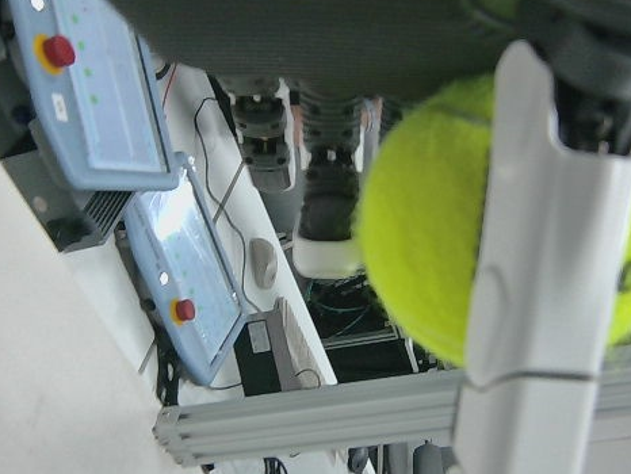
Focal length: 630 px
Checking: how far is the spot at pixel column 513, row 22 from my camera right now? Roughly is fine. Tell me briefly. Answer: That's 8 cm.
Now determine: the spot at pixel column 486, row 420 or the spot at pixel column 106, row 362, which is farther from the camera? Tell me briefly. Answer: The spot at pixel column 106, row 362, it's more distant.
how far is it the spot at pixel column 486, row 420 to the spot at pixel column 591, row 313
Roughly is fine. Tell me briefly. Answer: Best guess: 2 cm.
